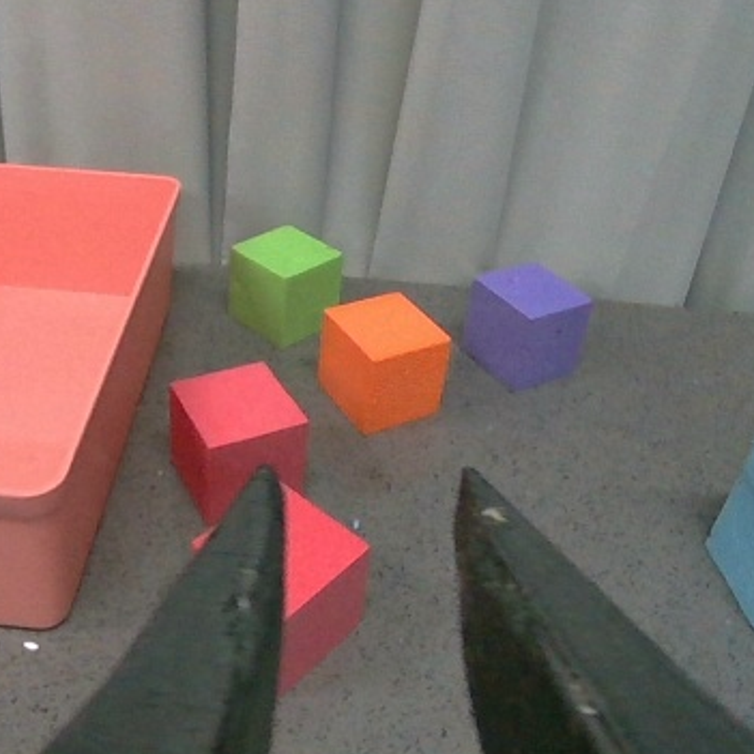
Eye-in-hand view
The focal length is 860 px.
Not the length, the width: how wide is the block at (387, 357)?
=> 9.4 cm.
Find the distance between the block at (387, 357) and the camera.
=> 52.2 cm.
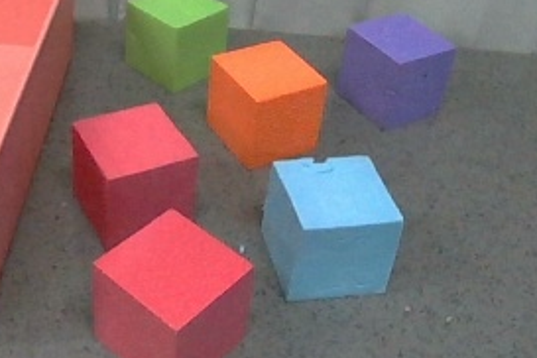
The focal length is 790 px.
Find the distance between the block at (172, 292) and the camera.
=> 38.6 cm.
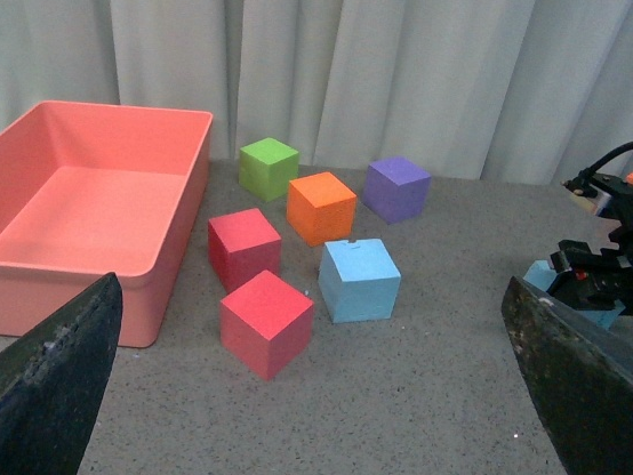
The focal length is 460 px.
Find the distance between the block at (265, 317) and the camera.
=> 38.5 cm.
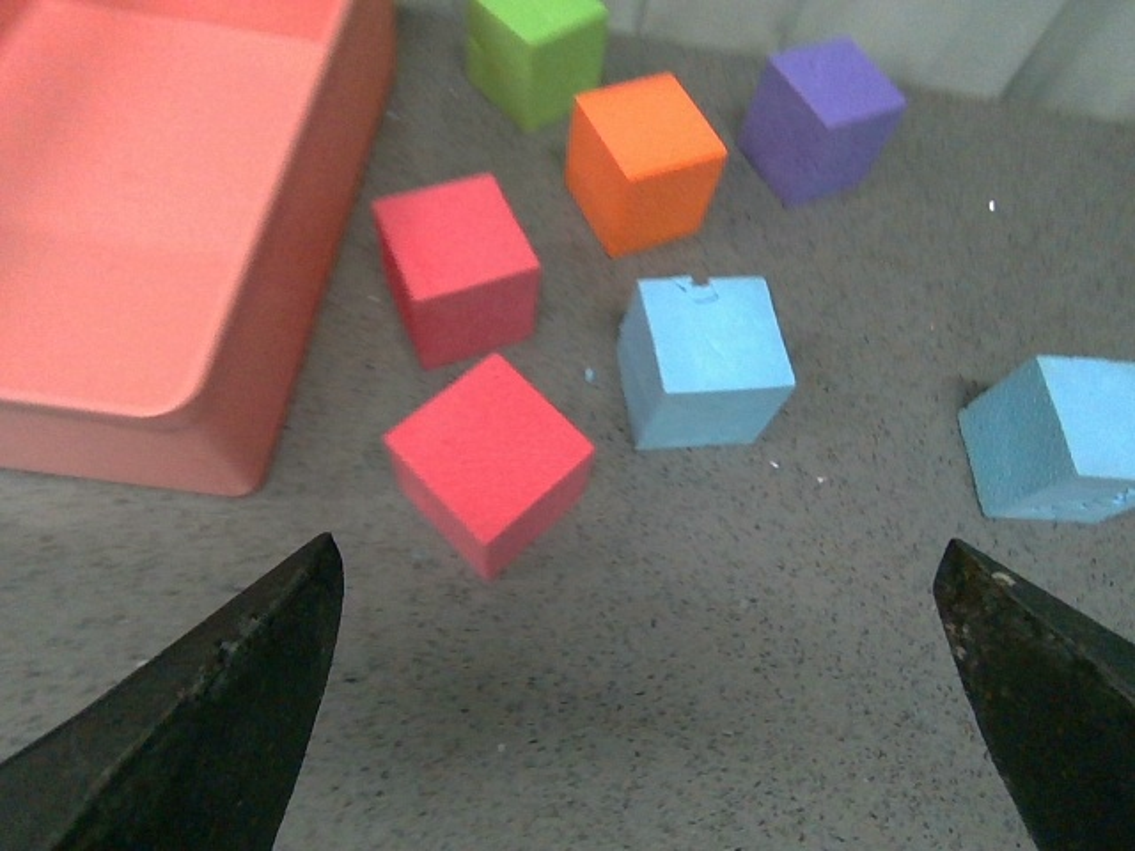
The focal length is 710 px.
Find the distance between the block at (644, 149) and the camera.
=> 35.5 cm.
